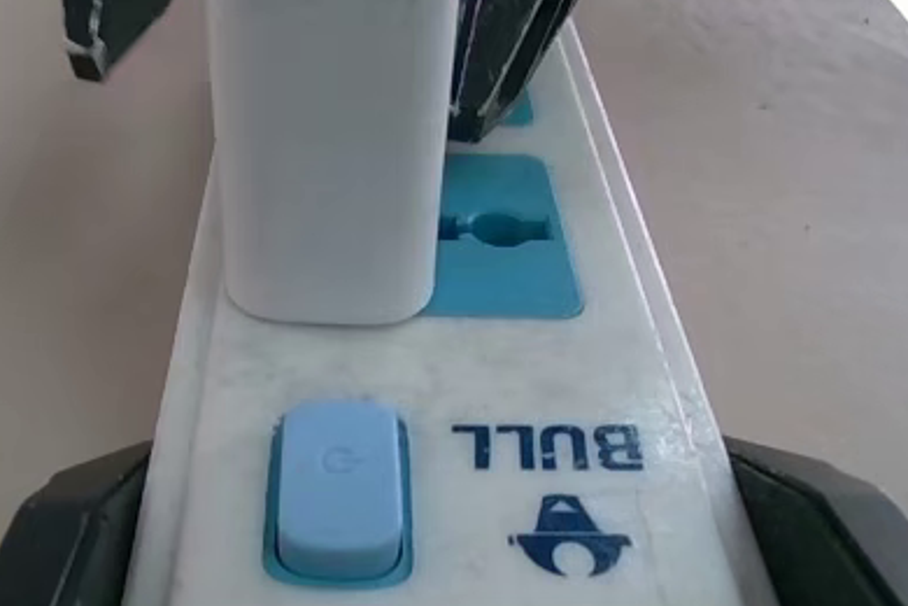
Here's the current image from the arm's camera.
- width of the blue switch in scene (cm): 1.2
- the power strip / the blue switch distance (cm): 0.9
